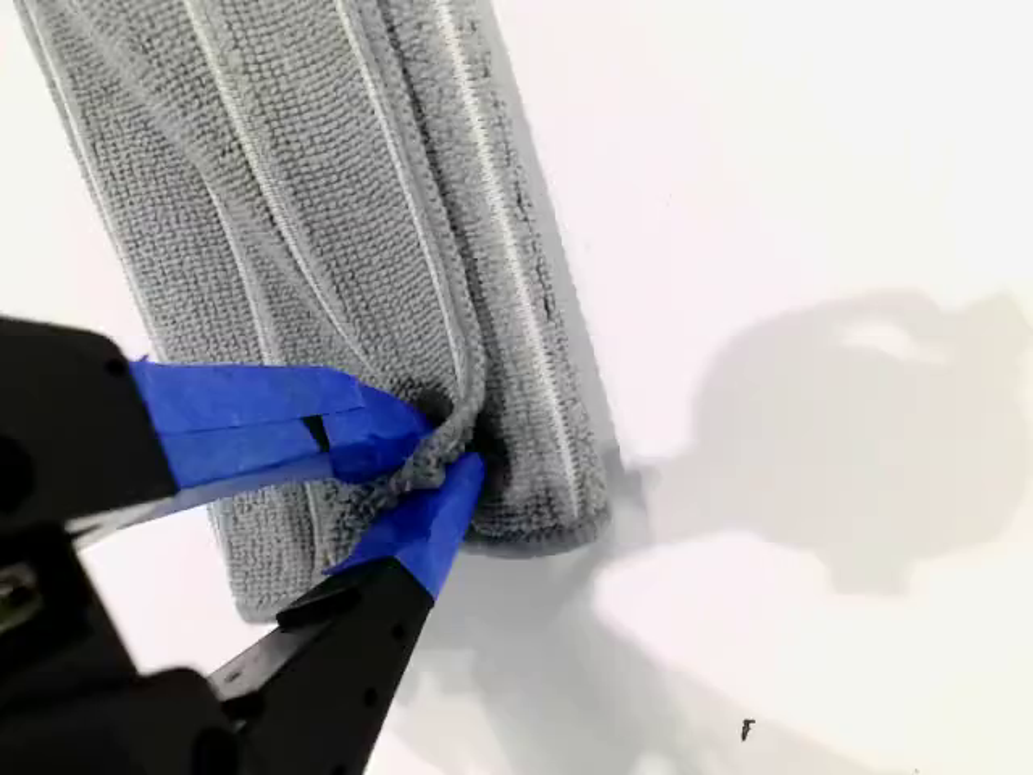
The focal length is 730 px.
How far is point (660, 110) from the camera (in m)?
0.135
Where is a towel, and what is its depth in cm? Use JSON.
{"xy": [291, 194], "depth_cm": 14.0}
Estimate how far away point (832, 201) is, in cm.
12.9
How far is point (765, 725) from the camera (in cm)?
14.7
